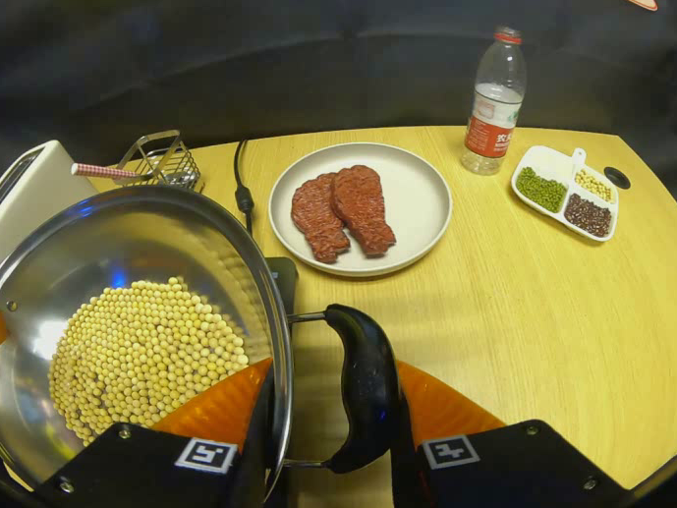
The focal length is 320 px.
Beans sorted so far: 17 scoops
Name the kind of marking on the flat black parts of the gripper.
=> Black-and-white square tags
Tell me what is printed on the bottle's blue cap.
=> The cap is red, not blue.
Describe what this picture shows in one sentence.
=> A gripper is at the handle of a metal pan holding round yellowish beans, on a wooden table with a plate of meat-like pieces, a plastic bottle and a small divided dish.
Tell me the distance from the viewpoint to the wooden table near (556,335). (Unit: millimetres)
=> 253
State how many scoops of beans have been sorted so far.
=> 17 scoops
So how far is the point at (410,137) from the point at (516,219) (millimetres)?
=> 230
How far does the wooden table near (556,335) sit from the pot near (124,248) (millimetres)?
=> 400
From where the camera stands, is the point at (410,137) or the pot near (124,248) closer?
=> pot near (124,248)
